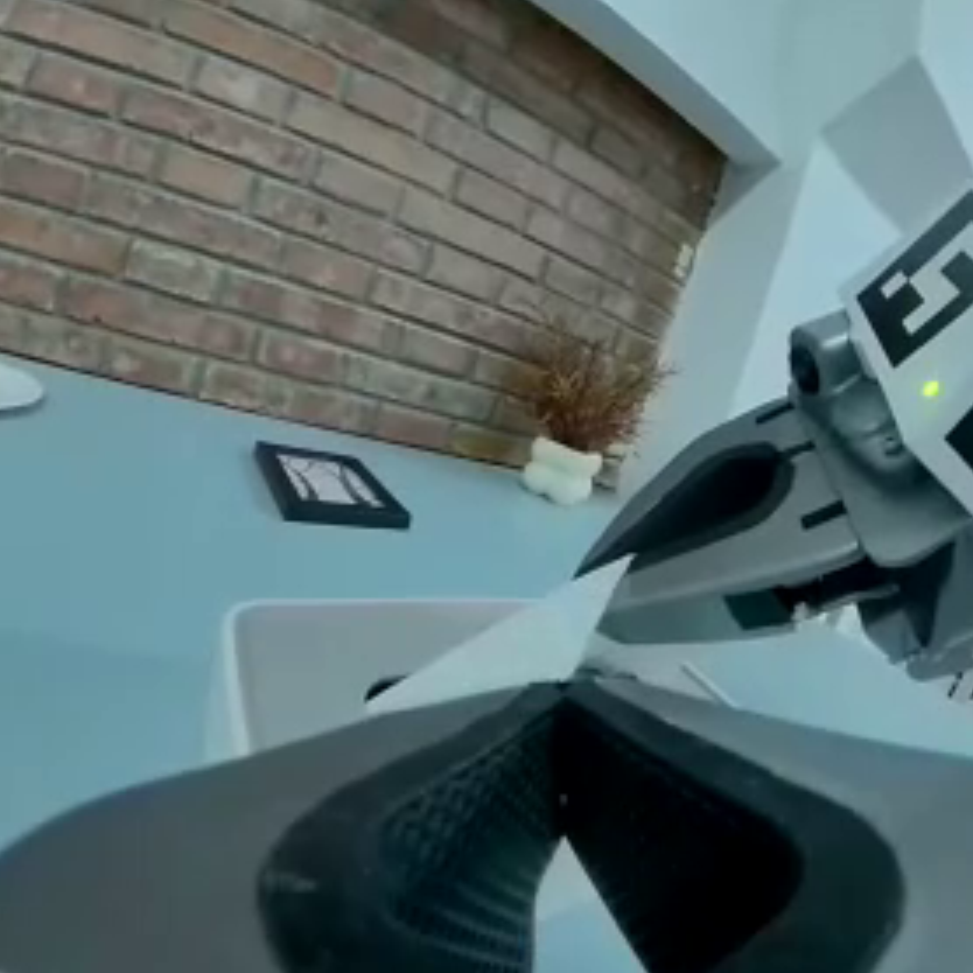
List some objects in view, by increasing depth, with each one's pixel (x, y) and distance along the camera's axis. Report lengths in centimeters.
white plastic bin: [285, 673], 16.5 cm
black picture frame: [285, 467], 47.1 cm
dried plant: [582, 393], 70.0 cm
white vase: [554, 470], 74.1 cm

